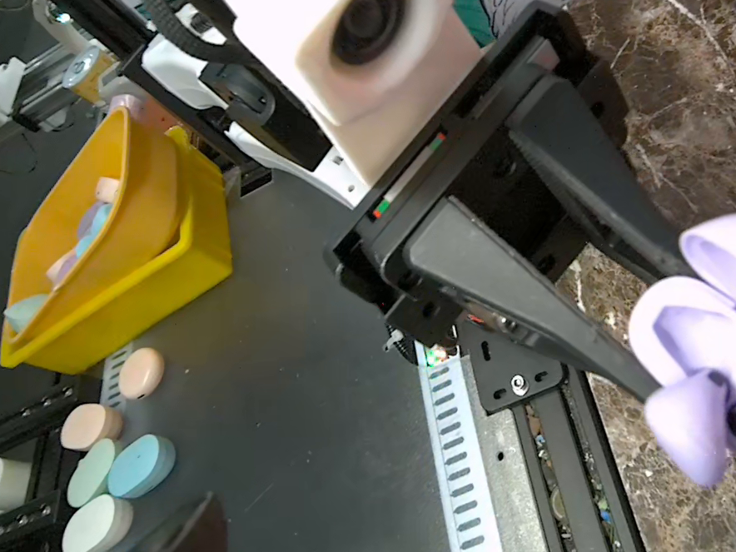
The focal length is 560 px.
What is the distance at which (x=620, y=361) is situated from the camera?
0.121m

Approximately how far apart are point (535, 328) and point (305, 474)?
41.6 cm

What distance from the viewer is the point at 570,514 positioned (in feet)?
1.268

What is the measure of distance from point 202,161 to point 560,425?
501 millimetres

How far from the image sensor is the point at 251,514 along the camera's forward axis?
53.2cm

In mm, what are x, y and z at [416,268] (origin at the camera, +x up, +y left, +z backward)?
(2, -14, -153)

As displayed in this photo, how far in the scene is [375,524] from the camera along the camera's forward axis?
465 mm

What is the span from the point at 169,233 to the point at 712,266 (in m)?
0.575

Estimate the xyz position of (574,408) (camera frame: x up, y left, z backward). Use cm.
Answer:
(-9.3, -15.8, -41.3)

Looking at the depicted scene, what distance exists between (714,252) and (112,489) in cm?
60.3

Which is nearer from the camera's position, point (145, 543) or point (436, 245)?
point (145, 543)

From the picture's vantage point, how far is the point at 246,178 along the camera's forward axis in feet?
2.362

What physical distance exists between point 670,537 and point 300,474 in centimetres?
29.9

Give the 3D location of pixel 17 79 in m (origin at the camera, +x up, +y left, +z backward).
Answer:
(0.340, 0.615, -1.131)

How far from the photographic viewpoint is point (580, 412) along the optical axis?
0.405 metres

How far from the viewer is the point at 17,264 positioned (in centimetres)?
73.5

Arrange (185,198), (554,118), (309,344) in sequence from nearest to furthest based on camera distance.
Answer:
(554,118), (309,344), (185,198)

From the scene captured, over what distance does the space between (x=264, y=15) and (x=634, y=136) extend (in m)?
0.450

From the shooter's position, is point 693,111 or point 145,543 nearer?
point 145,543

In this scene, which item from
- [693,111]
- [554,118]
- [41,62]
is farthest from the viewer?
[41,62]

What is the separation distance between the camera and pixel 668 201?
1.376ft

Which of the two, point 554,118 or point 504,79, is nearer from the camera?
point 554,118

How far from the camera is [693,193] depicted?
410 mm
